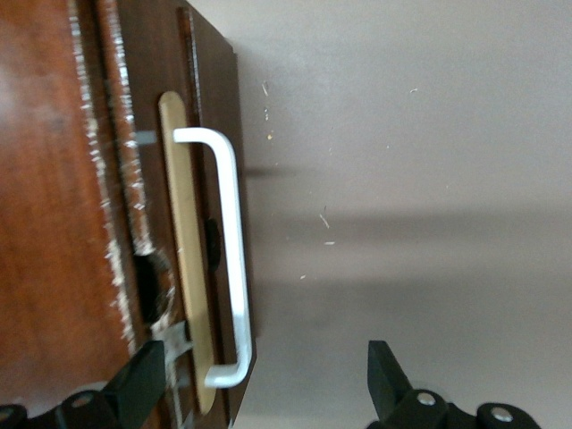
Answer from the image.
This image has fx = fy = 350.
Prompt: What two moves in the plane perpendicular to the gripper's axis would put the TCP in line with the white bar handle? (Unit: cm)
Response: 3.3 left; 4.4 down

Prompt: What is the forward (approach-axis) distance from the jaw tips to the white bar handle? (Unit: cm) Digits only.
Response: 5.5

